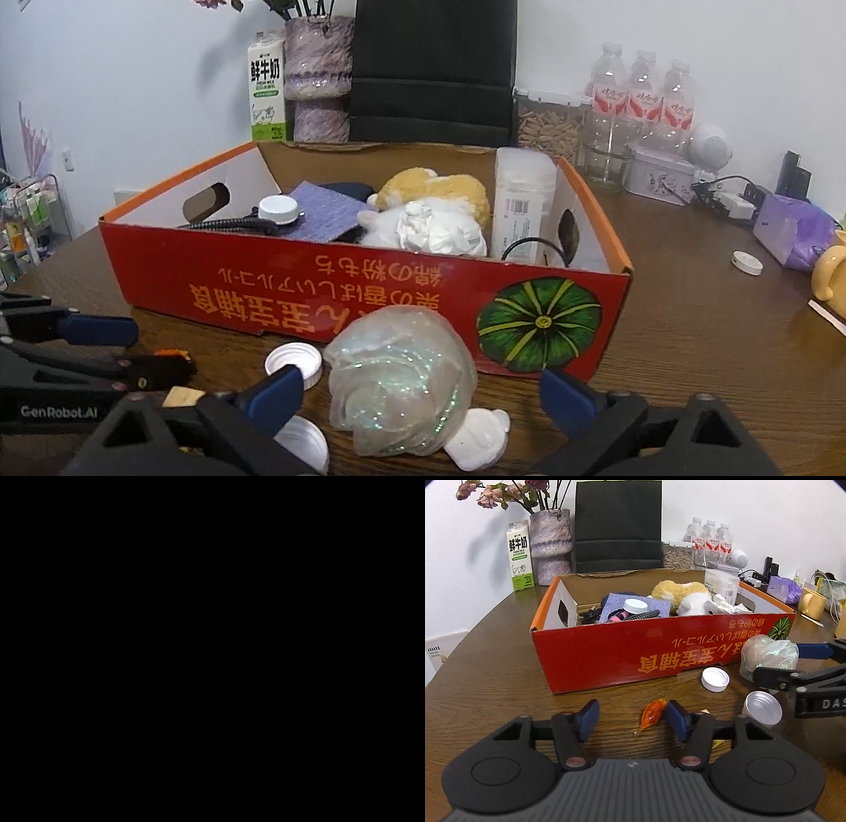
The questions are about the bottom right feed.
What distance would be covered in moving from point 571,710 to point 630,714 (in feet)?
0.180

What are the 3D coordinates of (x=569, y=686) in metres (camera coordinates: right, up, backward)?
(-0.062, -0.029, -0.180)

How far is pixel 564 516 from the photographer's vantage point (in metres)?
0.453

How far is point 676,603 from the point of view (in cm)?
31.6

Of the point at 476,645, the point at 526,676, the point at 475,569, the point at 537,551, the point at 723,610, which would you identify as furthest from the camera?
the point at 475,569

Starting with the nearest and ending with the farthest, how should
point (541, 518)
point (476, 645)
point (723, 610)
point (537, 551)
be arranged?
1. point (723, 610)
2. point (476, 645)
3. point (541, 518)
4. point (537, 551)

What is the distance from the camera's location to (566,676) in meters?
0.172

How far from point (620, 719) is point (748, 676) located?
0.488 ft

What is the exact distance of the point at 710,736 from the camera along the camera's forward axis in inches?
3.03

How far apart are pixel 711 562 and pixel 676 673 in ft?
1.857

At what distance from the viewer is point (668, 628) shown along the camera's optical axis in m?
0.166

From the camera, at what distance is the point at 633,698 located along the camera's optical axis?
18.6 cm

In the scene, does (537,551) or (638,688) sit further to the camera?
(537,551)

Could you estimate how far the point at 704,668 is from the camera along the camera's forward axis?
22.2cm

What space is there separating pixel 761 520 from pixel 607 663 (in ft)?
3.122

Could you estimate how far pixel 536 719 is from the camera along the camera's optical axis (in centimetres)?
16.0

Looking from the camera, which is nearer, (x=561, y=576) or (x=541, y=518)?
(x=561, y=576)

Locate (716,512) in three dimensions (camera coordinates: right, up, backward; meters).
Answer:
(0.324, 0.561, -0.567)

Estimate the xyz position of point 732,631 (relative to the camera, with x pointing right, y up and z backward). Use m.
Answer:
(0.105, 0.026, -0.190)

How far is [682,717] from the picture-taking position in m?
0.109

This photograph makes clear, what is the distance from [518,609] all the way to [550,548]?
0.726ft

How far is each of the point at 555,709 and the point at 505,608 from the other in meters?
0.388
